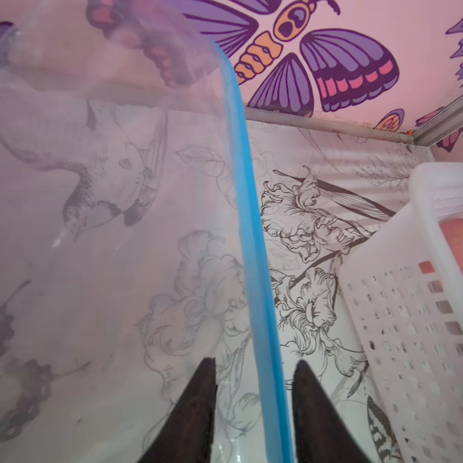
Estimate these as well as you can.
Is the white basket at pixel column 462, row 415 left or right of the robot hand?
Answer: right
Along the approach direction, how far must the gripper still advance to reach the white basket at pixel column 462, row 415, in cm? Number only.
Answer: 1.8
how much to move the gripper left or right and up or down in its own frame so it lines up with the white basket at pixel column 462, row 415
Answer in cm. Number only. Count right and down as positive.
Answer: [11.0, 5.8]
